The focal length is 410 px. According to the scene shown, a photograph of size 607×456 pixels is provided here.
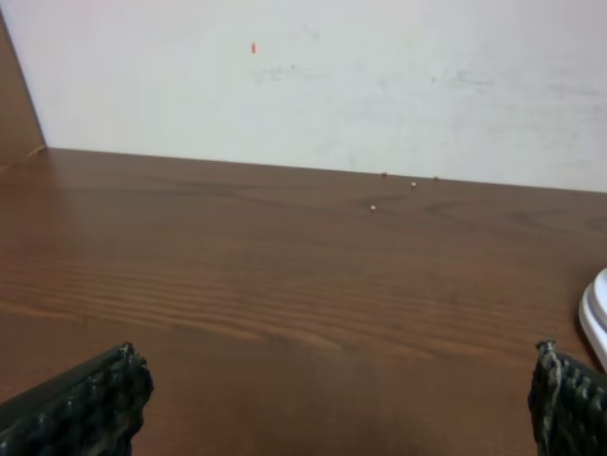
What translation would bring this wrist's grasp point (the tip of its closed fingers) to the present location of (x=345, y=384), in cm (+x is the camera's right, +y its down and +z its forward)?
(2.2, 7.6, 19.2)

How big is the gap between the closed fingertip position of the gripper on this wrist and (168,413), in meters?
0.217

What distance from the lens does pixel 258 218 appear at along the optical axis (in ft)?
1.597

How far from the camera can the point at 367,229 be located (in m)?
0.464

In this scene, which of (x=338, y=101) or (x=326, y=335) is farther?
(x=338, y=101)

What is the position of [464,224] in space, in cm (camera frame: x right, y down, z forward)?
(19.3, -0.4, 47.6)

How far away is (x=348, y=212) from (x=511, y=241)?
0.192 meters

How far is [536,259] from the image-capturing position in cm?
41.5

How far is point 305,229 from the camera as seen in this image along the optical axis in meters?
0.464

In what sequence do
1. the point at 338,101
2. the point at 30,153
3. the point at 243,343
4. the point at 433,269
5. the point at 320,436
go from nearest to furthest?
the point at 320,436 → the point at 243,343 → the point at 433,269 → the point at 338,101 → the point at 30,153

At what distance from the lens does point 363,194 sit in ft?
1.787

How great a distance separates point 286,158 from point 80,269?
31.7cm

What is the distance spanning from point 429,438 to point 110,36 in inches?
24.15

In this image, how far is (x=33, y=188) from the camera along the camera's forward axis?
0.553 m

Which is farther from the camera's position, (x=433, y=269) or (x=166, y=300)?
(x=433, y=269)

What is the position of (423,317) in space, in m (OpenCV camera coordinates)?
(0.102, 0.076, 0.342)

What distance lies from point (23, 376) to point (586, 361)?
0.410 m

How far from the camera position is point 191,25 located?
1.814 feet

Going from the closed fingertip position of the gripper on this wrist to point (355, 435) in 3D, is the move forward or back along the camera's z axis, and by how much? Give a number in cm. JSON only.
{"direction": "forward", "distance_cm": 16.0}

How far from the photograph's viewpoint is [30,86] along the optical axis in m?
0.636

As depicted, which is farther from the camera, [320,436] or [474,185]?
[474,185]

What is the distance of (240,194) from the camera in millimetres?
542

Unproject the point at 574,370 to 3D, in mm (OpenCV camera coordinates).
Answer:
(56, 29, 79)

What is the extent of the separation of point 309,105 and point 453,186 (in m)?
0.233

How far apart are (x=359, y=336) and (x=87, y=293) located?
0.239 m

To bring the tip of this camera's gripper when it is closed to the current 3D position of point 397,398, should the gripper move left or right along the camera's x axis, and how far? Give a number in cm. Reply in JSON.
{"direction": "right", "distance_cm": 5.6}

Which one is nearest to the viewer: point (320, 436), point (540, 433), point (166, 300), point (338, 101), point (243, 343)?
point (540, 433)
